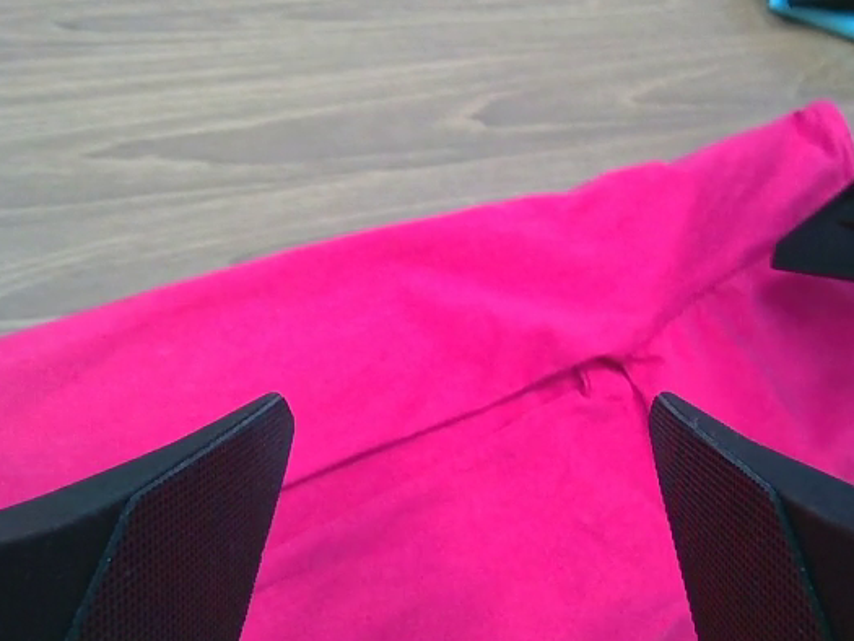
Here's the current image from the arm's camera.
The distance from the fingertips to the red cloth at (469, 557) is 10.7 cm.
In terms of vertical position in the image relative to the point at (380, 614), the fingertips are further up.
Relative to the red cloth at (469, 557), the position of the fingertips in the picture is higher.
